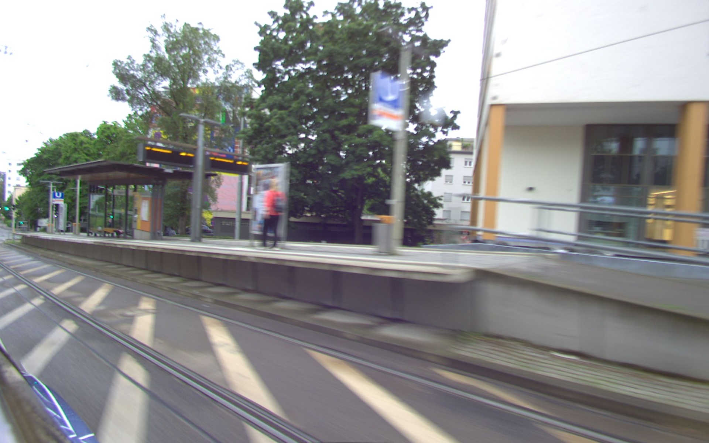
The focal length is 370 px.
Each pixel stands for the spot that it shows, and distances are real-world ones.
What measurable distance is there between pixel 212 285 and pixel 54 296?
20.2 ft

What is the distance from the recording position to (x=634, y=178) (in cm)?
1555

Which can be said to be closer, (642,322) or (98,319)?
(642,322)

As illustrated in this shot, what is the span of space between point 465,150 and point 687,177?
4779 cm

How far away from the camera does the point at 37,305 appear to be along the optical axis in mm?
9793

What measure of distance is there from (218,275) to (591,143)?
16.2m

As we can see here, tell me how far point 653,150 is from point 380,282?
1563 centimetres

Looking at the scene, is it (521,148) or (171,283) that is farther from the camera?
(521,148)

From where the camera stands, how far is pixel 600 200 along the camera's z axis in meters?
16.5

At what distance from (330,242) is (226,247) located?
31.0 ft

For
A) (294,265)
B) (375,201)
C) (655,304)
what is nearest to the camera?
(655,304)

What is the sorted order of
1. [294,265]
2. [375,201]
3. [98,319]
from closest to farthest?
[98,319]
[294,265]
[375,201]

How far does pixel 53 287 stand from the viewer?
13.0m

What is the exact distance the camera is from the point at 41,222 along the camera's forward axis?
7326 centimetres

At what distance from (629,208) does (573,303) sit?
1522cm

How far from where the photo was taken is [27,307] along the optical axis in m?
9.42

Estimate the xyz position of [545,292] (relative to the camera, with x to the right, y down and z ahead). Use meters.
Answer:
(2.71, 0.97, 5.08)

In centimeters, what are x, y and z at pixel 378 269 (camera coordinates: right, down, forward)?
(69, 111, 859)

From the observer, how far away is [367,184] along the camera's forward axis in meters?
19.8

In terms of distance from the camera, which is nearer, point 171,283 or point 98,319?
point 98,319

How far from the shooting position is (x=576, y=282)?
6231 millimetres

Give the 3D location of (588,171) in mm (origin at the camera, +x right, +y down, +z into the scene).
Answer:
(10387, -2080, 16001)

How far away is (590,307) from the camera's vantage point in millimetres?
4321
